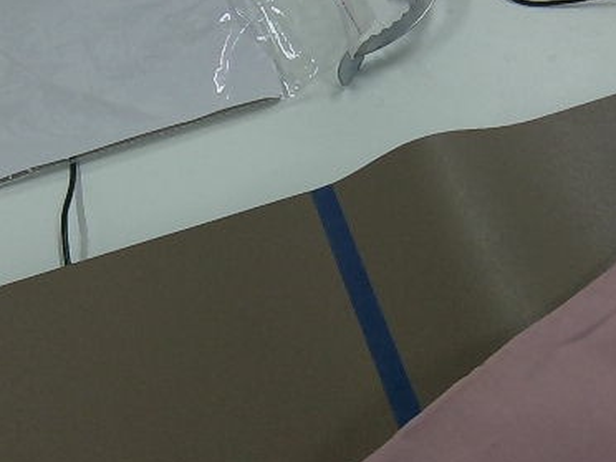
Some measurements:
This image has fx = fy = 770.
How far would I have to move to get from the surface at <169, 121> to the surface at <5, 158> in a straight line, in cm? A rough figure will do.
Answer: Estimated: 11 cm.
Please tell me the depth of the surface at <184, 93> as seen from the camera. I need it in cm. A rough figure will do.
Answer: The surface at <184, 93> sits about 54 cm away.
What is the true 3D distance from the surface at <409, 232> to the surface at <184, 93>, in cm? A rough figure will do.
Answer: Estimated: 27 cm.
